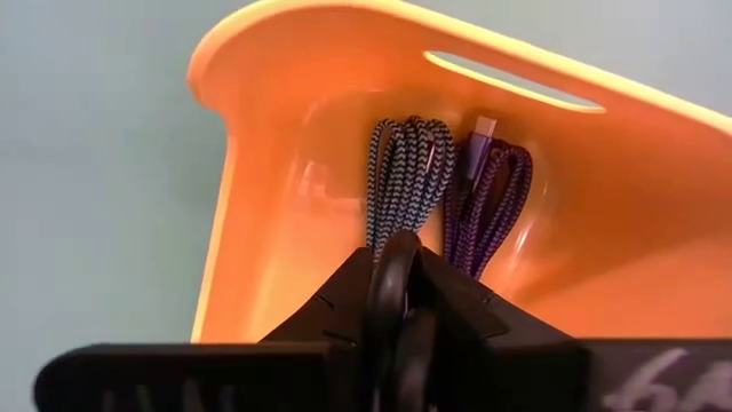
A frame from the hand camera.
Operator: Tell me the distance from the viewpoint to the spot at pixel (x=283, y=214). Answer in m. Answer in a sentence.
Robot: The spot at pixel (x=283, y=214) is at a depth of 0.154 m.
Operator: Estimate how far from the lens the spot at pixel (x=61, y=85) is. Answer in m. Answer in a sentence.
Robot: The distance from the camera to the spot at pixel (x=61, y=85) is 0.157 m.
Operator: I want to know how far the spot at pixel (x=625, y=318) is from the camera. Answer in m. Answer in a sentence.
Robot: Measured from the camera, the spot at pixel (x=625, y=318) is 0.121 m away.
Operator: Measure the spot at pixel (x=605, y=167) to the spot at pixel (x=625, y=318), straight line. Answer in m. Answer in a sentence.
Robot: The direct distance between the spot at pixel (x=605, y=167) and the spot at pixel (x=625, y=318) works out to 0.050 m.
Operator: Now find how far the spot at pixel (x=308, y=142) is from the spot at pixel (x=446, y=105). Answer in m. Answer in a sentence.
Robot: The distance of the spot at pixel (x=446, y=105) from the spot at pixel (x=308, y=142) is about 0.053 m.
